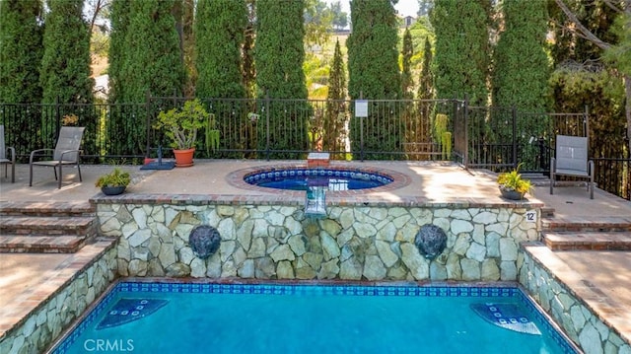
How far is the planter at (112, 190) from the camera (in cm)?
575.8
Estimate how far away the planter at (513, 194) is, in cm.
563.7
